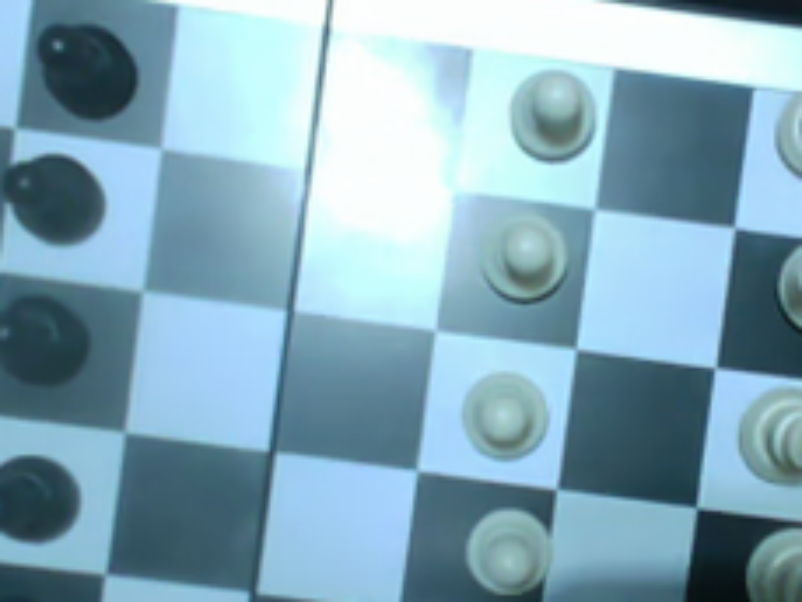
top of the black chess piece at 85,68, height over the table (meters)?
0.033 m
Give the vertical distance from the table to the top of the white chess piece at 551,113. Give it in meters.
0.026 m
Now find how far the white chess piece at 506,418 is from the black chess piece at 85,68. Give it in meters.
0.082 m
